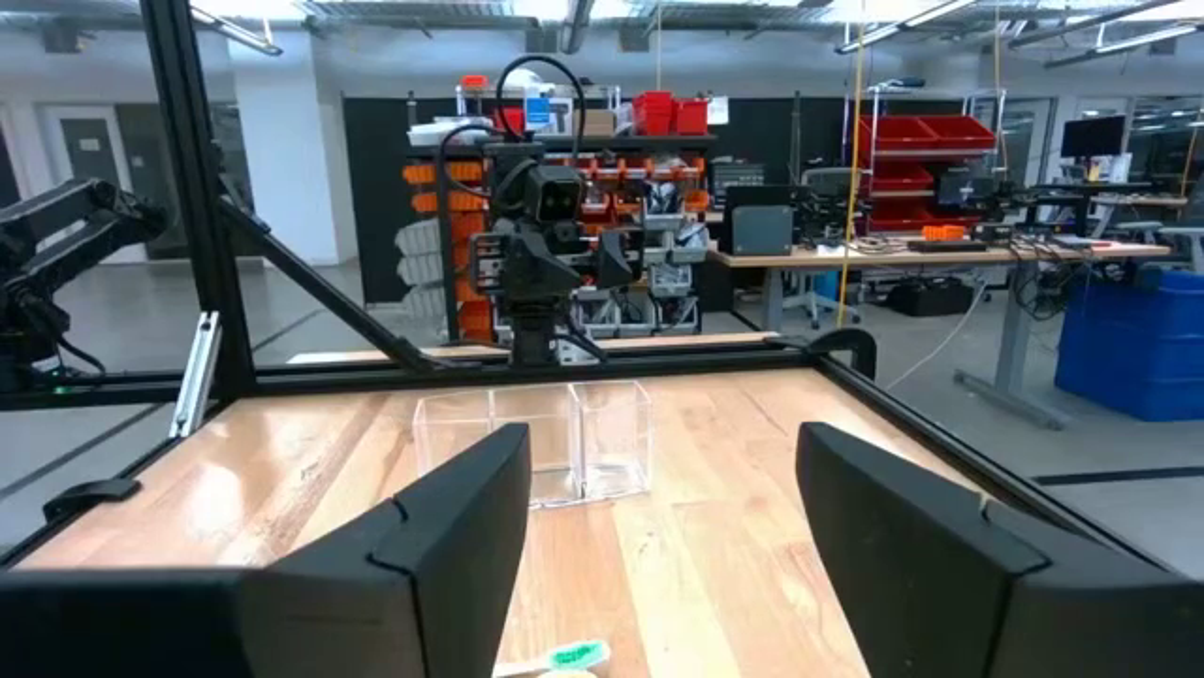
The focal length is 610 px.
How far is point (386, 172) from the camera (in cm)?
411.2
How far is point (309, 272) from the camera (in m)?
0.700
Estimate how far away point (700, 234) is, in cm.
231.5
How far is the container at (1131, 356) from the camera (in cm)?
270.1
